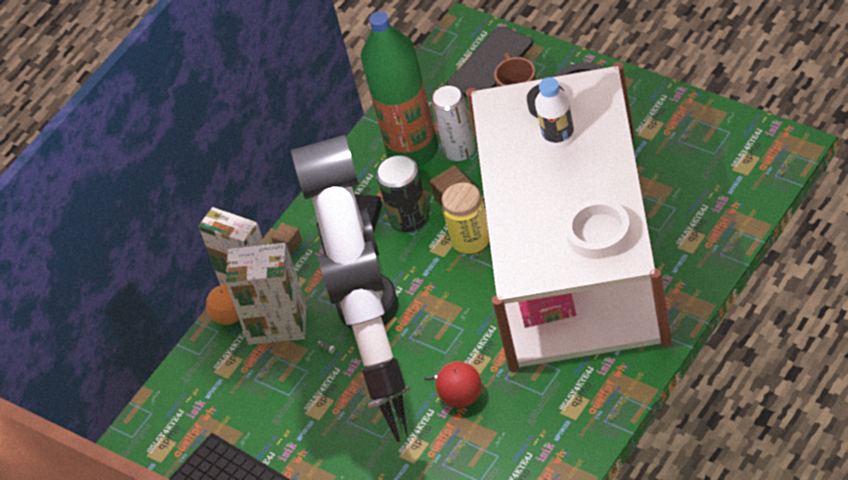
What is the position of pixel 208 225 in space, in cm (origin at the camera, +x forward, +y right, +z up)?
(402.2, -33.7, 2.3)

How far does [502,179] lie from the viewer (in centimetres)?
397.6

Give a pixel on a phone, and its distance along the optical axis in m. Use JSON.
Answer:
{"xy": [489, 59], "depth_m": 4.370}

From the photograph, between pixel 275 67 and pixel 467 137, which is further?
pixel 275 67

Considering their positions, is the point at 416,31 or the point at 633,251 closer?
the point at 633,251

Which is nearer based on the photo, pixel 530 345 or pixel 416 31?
pixel 530 345

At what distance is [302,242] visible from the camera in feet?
13.75

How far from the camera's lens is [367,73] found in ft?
13.47

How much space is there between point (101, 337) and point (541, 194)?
0.94 metres

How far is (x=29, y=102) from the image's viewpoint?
563.3 cm

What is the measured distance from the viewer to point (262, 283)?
3.95m

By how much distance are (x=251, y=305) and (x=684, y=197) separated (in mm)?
716

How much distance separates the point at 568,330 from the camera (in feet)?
13.02

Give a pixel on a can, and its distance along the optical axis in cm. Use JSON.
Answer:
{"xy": [402, 194], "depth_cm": 408.8}

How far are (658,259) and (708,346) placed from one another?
894mm

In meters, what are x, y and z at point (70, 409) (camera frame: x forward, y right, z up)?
(4.463, -0.613, -0.294)

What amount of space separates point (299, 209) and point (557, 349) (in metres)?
0.55

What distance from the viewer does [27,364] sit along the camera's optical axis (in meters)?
4.31

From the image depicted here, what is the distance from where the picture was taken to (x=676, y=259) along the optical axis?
13.246ft
